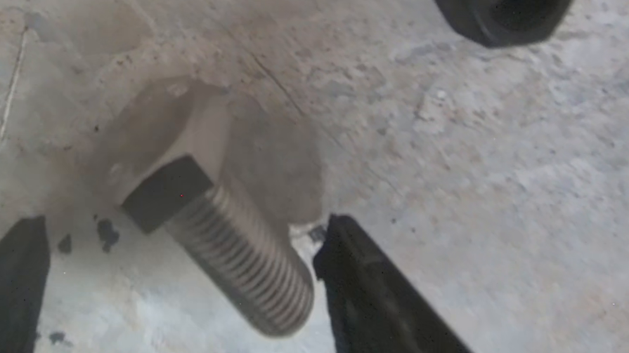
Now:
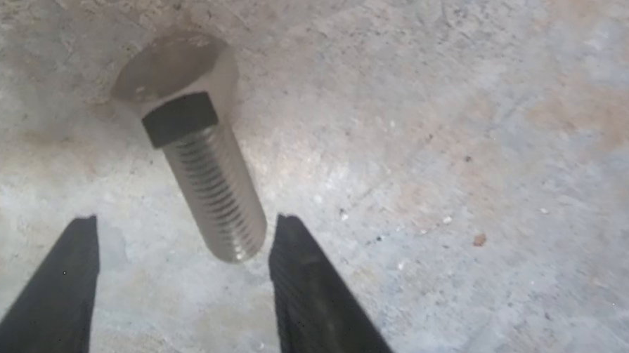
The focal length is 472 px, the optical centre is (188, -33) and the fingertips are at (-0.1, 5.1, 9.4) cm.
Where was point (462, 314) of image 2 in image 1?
out of view
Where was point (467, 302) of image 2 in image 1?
out of view
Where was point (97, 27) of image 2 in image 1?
[294, 137]
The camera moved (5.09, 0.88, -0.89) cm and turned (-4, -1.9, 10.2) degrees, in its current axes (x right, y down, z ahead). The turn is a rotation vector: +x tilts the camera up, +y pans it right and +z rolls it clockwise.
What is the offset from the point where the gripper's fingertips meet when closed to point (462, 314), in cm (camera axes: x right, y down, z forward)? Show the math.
In image 1: out of view, so can't triangulate
Depth: about 13.5 cm
Right of the camera: about 7.9 cm
Down from the camera: about 9.3 cm
From the fingertips = (right, down, depth) - fingertips = (7.9, 9.3, 13.5) - (-0.1, 5.1, 9.4) = (8.0, 4.2, 4.1) cm
Would the fingertips close on that exact spot? no
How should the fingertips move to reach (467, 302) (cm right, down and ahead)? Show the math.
In image 1: out of view, so can't triangulate
Depth: about 13.4 cm
Right of the camera: about 8.0 cm
Down from the camera: about 8.9 cm
From the fingertips = (right, down, depth) - fingertips = (8.0, 8.9, 13.4) - (-0.1, 5.1, 9.4) = (8.1, 3.8, 4.0) cm
Would the fingertips close on that exact spot? no
